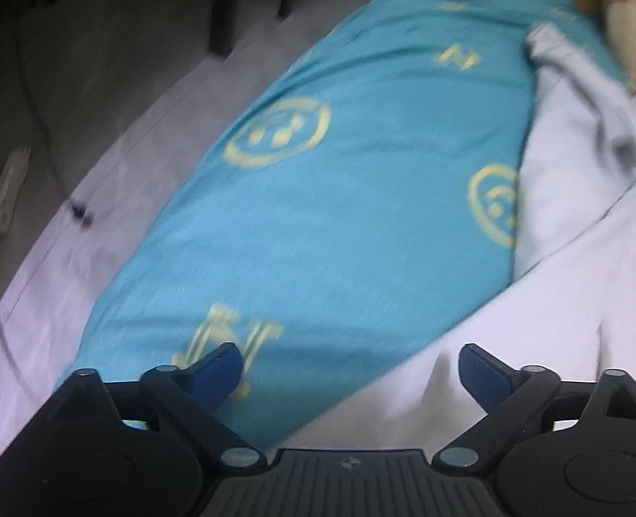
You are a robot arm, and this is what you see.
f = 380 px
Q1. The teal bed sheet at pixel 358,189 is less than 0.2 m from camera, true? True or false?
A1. False.

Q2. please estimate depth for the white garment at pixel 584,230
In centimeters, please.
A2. Approximately 27.2 cm.

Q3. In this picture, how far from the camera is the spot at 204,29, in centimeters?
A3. Approximately 84.2 cm.

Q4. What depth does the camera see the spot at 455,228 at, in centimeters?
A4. Approximately 24.5 cm.

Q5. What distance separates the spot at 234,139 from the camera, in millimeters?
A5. Approximately 269 mm.

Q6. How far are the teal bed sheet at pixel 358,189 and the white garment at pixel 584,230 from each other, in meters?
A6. Approximately 0.214 m.

